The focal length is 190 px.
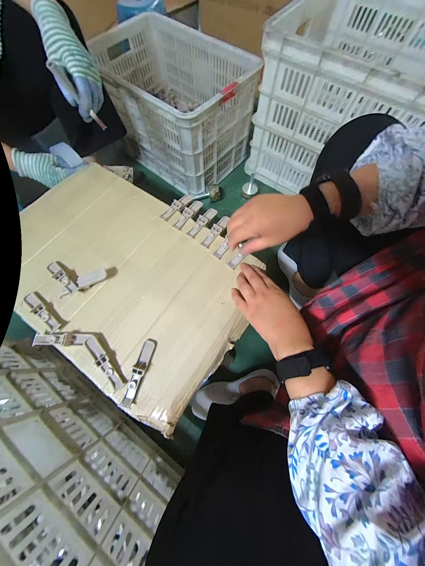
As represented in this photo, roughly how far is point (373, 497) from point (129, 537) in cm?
36.1

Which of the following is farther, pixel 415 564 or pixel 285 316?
pixel 285 316

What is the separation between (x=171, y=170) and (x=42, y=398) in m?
0.804

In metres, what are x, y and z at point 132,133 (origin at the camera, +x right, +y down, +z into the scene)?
(-0.319, -0.593, 0.765)

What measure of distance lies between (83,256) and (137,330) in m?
0.201

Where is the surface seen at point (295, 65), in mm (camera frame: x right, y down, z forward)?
(210, -552, 491)

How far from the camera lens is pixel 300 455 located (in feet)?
0.628

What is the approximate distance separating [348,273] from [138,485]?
580mm

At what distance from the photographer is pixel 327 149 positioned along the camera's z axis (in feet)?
1.188

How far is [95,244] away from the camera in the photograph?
1.343 ft

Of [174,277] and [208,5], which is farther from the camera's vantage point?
[208,5]

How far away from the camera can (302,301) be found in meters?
0.584

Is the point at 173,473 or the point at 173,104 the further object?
the point at 173,104

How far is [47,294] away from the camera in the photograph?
36.3 centimetres

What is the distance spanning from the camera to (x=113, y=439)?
0.469 m

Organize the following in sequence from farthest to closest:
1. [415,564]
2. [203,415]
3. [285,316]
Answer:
[203,415]
[285,316]
[415,564]

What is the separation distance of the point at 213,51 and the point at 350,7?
46.2cm

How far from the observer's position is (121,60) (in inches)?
29.22

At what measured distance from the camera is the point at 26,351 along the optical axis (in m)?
0.520

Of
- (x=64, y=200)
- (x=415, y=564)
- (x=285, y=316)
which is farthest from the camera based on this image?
(x=64, y=200)

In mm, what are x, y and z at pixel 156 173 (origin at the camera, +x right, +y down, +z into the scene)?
(-249, -484, 856)

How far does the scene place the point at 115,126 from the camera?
2.085 ft

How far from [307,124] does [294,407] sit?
73.0 centimetres
